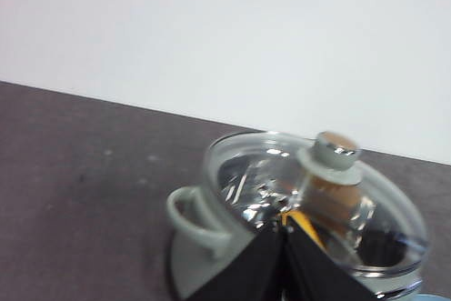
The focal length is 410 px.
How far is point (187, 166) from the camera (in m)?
0.66
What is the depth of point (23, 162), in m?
0.53
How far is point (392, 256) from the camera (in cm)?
43.5
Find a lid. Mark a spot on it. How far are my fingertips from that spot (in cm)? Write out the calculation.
Where the fingertips would meet: at (282, 229), depth: about 13.3 cm
Lid: at (262, 175), depth: about 49.4 cm
Forward = object depth - fingertip depth = 49.4 - 13.3 = 36.1 cm
Right of the fingertips: about -2.4 cm
Down from the fingertips: about 0.8 cm
Straight-line distance = sqrt(forward^2 + right^2 + down^2) = sqrt(36.1^2 + (-2.4)^2 + 0.8^2) = 36.2 cm
